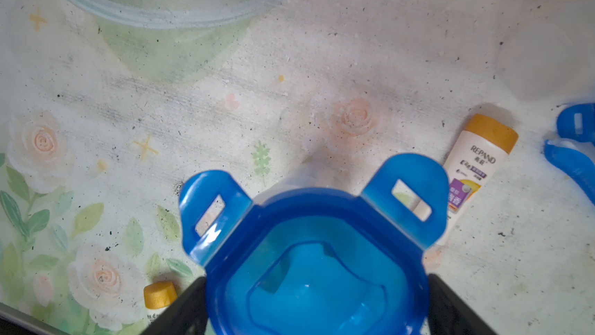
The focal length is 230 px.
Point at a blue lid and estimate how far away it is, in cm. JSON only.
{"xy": [311, 260], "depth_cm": 8.3}
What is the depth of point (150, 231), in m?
0.28
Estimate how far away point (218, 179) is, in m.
0.09
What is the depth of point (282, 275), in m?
0.08
